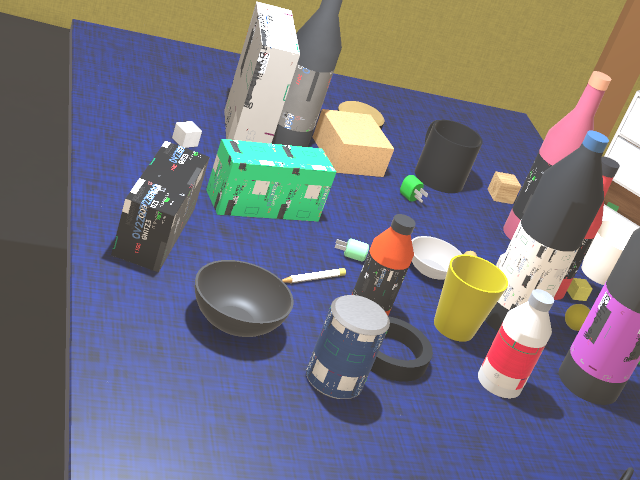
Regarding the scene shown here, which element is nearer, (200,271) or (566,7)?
(200,271)

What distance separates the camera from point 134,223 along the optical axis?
1.464 meters

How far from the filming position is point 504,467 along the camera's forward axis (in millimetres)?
1383

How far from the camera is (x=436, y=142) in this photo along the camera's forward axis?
6.234 feet

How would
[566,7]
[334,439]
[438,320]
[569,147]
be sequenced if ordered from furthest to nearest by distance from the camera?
[566,7], [569,147], [438,320], [334,439]

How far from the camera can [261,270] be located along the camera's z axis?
1487mm

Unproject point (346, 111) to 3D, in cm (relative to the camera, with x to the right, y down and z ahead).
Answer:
(4.6, -22.4, 199.5)

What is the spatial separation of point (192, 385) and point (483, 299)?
42.4cm

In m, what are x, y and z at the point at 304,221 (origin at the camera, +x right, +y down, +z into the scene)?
(-0.023, -0.028, 1.715)

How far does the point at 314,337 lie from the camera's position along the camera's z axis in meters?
1.482

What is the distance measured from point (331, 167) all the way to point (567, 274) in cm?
39.2

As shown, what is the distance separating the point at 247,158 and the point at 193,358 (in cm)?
36.7

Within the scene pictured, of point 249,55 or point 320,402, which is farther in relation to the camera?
point 249,55

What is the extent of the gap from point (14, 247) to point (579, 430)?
1790 mm

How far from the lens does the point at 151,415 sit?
1.271 m

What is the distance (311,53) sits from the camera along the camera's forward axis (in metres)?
1.790

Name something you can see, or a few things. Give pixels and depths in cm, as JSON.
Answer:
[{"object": "bowl", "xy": [433, 256], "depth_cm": 173.0}, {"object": "box", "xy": [353, 143], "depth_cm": 185.1}]

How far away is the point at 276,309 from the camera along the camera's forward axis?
146.9cm
